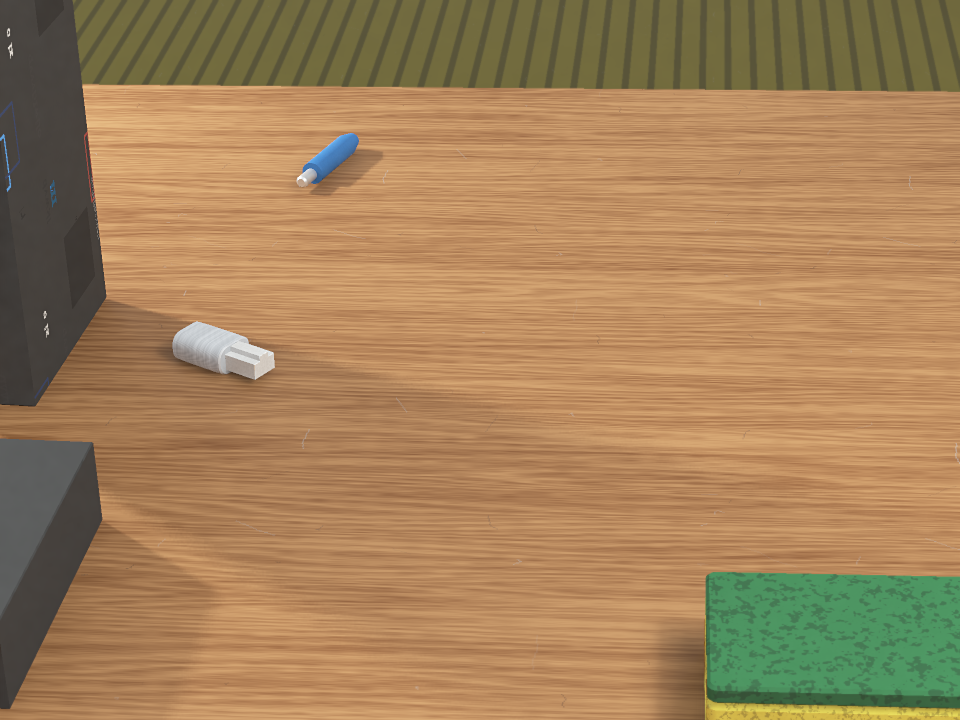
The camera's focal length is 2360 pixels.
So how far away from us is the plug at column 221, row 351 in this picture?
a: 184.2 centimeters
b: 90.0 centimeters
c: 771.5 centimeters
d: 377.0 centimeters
b

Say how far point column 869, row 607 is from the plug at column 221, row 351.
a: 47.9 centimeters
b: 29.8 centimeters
b

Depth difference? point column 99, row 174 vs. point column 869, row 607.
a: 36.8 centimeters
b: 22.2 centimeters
a

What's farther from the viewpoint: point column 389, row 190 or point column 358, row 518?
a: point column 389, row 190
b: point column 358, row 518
a

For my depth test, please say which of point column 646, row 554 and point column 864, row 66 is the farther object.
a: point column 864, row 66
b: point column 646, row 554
a

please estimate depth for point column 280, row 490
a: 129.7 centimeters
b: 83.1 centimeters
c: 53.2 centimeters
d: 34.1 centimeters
b

